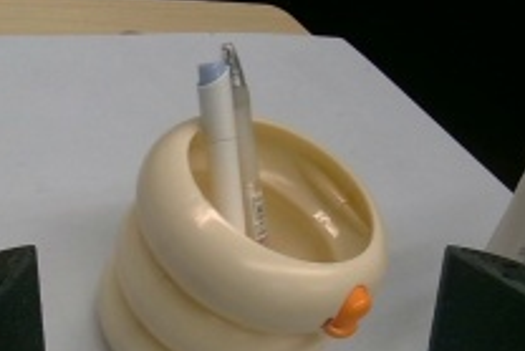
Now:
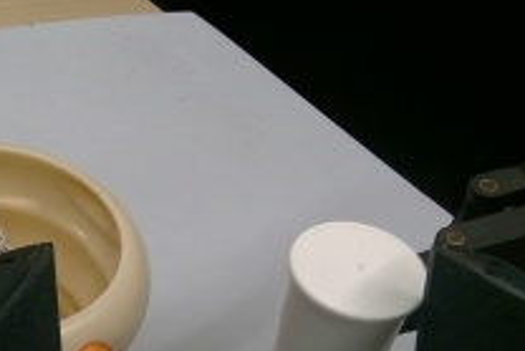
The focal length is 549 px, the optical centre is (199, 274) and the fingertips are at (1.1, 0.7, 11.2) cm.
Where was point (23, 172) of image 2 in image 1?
[273, 149]
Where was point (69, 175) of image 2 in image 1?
[319, 153]
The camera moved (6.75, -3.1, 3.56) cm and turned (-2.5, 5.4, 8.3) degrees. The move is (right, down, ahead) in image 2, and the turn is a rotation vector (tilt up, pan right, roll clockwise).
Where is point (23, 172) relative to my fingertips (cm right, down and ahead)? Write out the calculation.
Match in image 1: (273, 149)
Lens distortion: small
Corrected for the turn = (273, 149) rotated by (2.5, -5.4, -8.3) degrees = (201, 119)
Disparity in x = 201 - 23 = 178 px
Pixels from centre = 201 - 199 = 2 px
Depth = (focal length * move right - pixels from centre * move ahead) / disparity = (549 * 6.75 - 2 * 3.56) / 178 = (3705.75 - 7.12) / 178 = 3698.63 / 178 = 20.8 cm
Right of the camera = (x - centre x) * depth / focal length = (23 - 199) * 20.8 / 549 = -6.7 cm
Down from the camera = (y - centre y) * depth / focal length = (172 - 274) * 20.8 / 549 = -3.9 cm
Offset = (right, down, depth) - fingertips = (-6.7, -3.9, 20.8) - (1.1, 0.7, 11.2) = (-7.8, -4.6, 9.6) cm
Between the fingers? no
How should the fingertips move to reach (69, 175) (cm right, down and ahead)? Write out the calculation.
Match in image 1: (319, 153)
Lens distortion: small
Corrected for the turn = (319, 153) rotated by (2.5, -5.4, -8.3) degrees = (247, 117)
Disparity in x = 247 - 69 = 178 px
Pixels from centre = 247 - 199 = 48 px
Depth = (focal length * move right - pixels from centre * move ahead) / disparity = (549 * 6.75 - 48 * 3.56) / 178 = (3705.75 - 170.88) / 178 = 3534.87 / 178 = 19.9 cm
Right of the camera = (x - centre x) * depth / focal length = (69 - 199) * 19.9 / 549 = -4.7 cm
Down from the camera = (y - centre y) * depth / focal length = (175 - 274) * 19.9 / 549 = -3.6 cm
Offset = (right, down, depth) - fingertips = (-4.7, -3.6, 19.9) - (1.1, 0.7, 11.2) = (-5.8, -4.3, 8.7) cm
Between the fingers? no
